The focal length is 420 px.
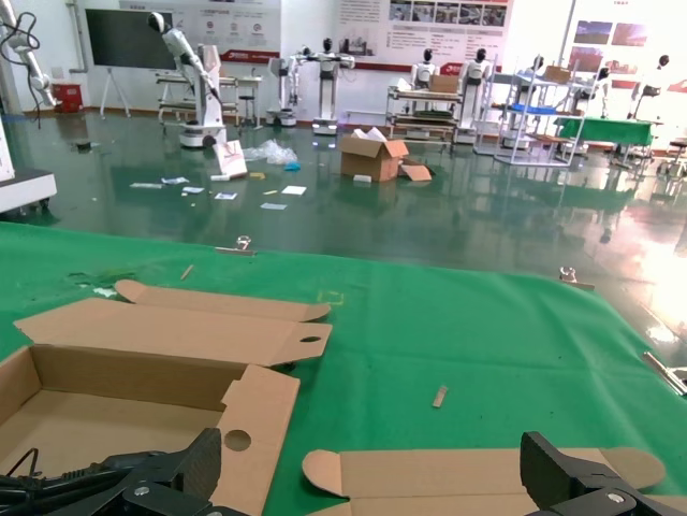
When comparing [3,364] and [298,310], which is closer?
[3,364]

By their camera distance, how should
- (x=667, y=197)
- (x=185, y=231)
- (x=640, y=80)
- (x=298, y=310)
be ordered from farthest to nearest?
(x=640, y=80) → (x=667, y=197) → (x=185, y=231) → (x=298, y=310)

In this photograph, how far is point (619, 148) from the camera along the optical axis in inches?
219.91

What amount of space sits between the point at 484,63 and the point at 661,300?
12.903ft

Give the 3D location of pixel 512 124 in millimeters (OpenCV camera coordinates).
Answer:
(2085, -1706, 5231)

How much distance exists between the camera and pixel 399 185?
4.135 m

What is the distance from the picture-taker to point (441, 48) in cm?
547.2

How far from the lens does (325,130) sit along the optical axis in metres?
5.798

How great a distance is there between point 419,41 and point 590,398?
5896 millimetres

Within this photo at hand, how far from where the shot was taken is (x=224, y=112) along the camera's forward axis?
18.720 ft

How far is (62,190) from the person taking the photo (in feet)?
10.898

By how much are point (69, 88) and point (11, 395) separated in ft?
22.180

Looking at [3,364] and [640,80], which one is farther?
[640,80]

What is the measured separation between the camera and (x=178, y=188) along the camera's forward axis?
141.48 inches

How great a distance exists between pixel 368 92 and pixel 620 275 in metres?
4.157

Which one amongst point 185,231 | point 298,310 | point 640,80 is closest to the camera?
point 298,310

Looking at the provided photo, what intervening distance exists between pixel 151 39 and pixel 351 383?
6.320 meters

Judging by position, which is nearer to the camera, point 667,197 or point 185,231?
point 185,231

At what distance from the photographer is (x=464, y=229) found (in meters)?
3.171

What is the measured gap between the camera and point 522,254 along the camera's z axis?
283.9cm

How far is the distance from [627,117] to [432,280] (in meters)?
5.628

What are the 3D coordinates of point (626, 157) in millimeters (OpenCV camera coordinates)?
(3653, -1343, 5418)

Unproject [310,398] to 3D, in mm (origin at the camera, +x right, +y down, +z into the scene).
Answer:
(-36, 142, 435)
